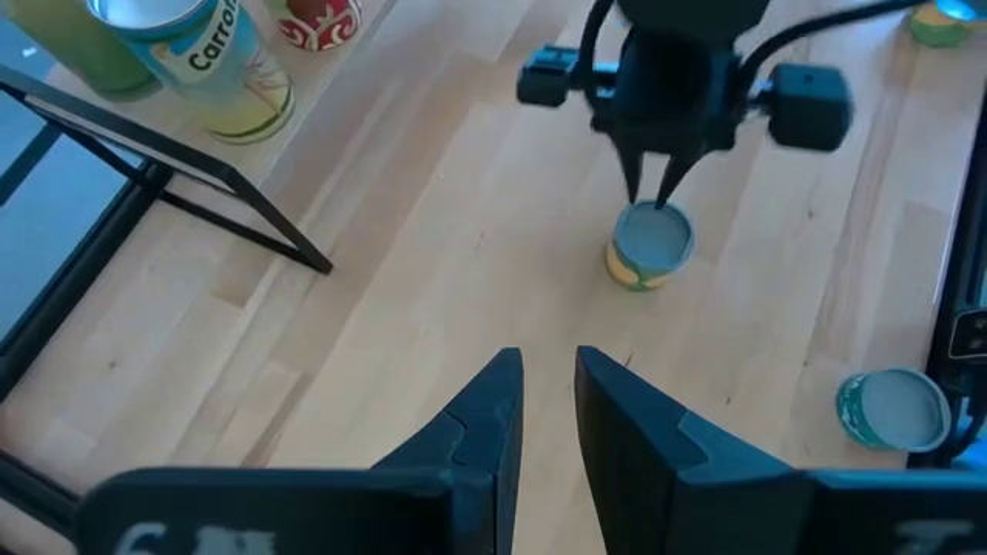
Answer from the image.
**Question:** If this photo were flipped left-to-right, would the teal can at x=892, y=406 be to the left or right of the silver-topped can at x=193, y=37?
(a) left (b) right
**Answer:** a

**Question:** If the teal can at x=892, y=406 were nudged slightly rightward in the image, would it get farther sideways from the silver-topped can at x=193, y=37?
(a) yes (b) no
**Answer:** a

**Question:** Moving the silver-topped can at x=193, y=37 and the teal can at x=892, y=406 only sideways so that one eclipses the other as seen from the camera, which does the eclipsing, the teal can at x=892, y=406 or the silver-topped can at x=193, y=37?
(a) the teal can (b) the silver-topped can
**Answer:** b

